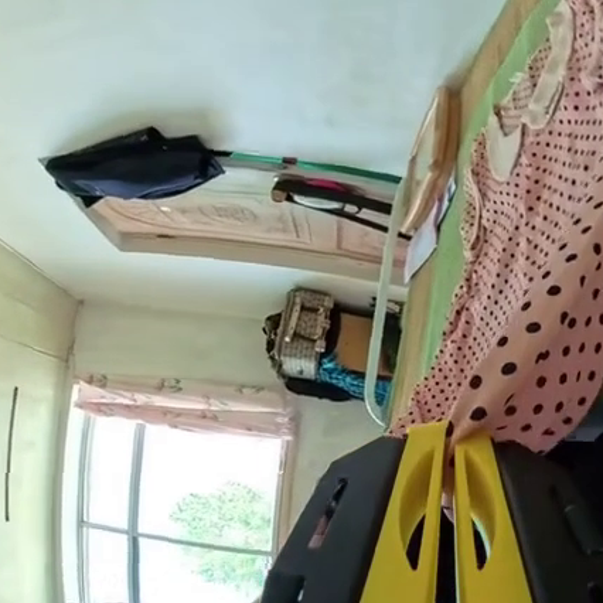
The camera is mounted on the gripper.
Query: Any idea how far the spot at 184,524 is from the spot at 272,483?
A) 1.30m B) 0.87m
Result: B)
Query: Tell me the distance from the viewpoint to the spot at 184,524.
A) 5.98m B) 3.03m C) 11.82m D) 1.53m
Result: B)
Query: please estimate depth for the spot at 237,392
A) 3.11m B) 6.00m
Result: A)
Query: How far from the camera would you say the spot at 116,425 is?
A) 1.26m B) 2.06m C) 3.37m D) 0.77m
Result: C)
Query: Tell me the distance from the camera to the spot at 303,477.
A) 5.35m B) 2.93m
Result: B)
